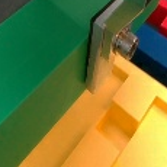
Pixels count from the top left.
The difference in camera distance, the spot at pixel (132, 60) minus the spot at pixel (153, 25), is -6.7 cm.
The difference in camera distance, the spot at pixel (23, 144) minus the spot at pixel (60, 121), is -13.1 cm.
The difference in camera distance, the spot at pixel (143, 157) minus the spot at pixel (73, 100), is 8.6 cm.
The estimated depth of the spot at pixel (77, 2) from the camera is 12.9 cm.
